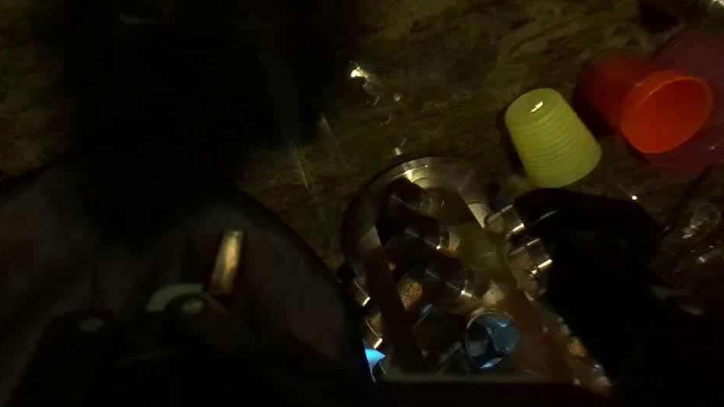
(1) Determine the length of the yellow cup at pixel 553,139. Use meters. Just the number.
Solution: 0.105
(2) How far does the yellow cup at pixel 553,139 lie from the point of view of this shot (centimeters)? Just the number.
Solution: 56.5
